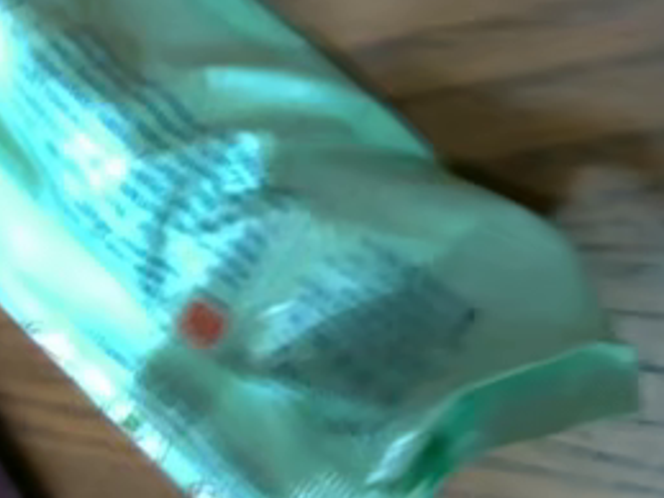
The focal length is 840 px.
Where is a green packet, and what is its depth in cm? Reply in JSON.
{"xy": [324, 319], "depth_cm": 9.9}
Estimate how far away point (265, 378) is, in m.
0.104
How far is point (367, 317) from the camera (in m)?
0.098
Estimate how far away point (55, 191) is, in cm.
11.0
